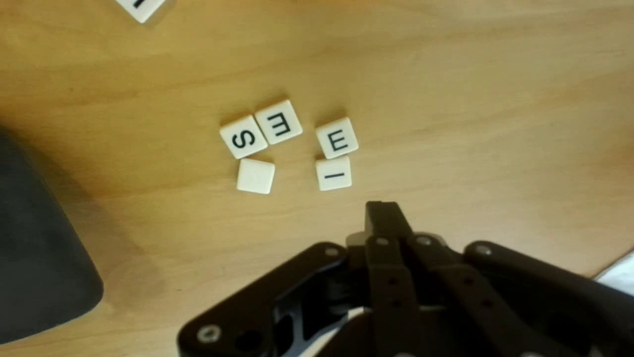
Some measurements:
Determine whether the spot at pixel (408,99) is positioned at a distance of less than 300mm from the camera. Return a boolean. True
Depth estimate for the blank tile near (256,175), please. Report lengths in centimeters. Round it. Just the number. 20
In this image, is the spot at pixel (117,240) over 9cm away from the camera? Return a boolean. True
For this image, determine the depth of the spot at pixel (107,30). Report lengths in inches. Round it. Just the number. 6
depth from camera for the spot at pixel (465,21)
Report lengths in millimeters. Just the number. 166
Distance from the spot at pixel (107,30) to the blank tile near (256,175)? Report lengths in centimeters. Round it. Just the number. 9
